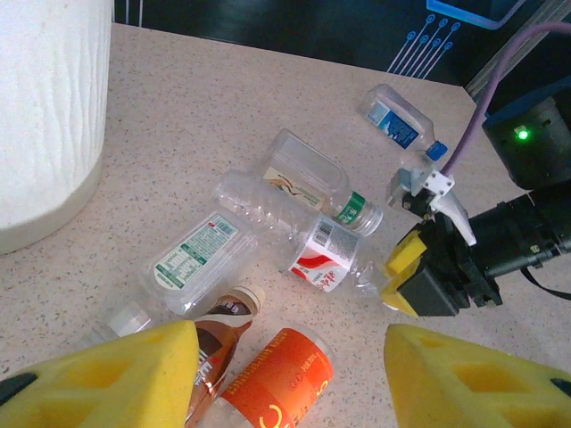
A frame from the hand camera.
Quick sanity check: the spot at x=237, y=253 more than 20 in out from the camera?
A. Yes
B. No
B

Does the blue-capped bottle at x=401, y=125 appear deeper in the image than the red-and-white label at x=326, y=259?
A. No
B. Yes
B

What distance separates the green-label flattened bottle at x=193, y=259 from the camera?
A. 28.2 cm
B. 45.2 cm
A

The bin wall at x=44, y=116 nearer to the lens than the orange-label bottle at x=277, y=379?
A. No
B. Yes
B

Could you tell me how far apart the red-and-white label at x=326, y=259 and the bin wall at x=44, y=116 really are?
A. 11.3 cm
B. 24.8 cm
B

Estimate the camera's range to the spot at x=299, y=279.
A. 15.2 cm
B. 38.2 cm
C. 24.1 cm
B

